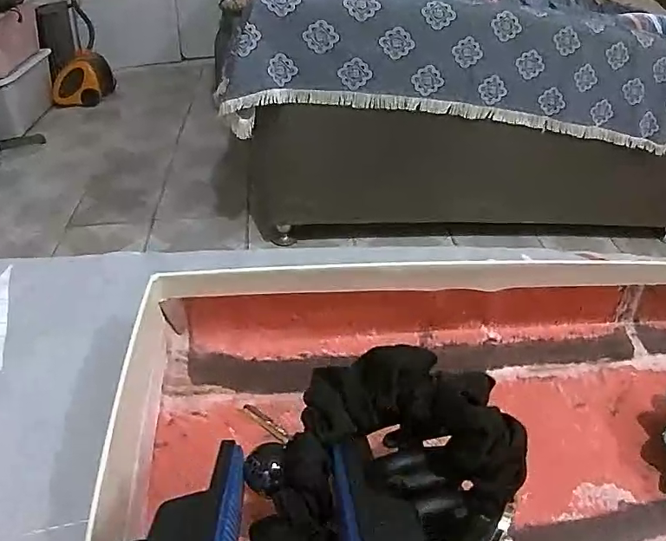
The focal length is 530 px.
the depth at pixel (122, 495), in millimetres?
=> Around 136 millimetres.
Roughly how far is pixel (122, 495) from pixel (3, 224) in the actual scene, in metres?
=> Around 1.905 metres.
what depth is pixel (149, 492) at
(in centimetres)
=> Around 15.5 centimetres.
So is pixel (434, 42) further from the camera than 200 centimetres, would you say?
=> No.
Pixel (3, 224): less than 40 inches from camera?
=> No.
